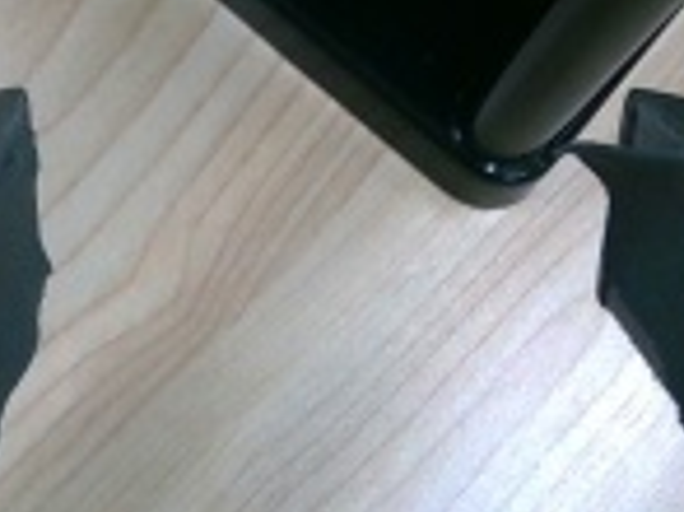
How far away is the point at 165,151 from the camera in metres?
0.188

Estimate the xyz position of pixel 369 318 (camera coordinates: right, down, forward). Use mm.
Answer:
(5, 11, 187)

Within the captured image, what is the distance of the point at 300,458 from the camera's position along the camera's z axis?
17.7 cm

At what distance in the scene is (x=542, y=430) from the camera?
7.41 inches

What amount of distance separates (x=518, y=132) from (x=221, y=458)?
0.076 m

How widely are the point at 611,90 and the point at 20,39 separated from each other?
0.117 meters

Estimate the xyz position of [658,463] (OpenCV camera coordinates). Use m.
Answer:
(0.057, 0.037, 0.191)

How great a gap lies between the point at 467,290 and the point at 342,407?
0.109 feet

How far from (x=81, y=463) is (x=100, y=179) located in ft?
0.167

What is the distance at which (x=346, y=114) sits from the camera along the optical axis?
19.9cm

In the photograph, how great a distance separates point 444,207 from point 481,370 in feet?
0.104

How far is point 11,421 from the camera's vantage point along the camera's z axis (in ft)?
0.550

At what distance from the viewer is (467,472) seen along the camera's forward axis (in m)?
0.183

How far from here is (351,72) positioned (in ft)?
0.625

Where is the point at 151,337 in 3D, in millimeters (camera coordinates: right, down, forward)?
(-34, 14, 177)

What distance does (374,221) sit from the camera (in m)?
0.193

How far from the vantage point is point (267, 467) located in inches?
6.89
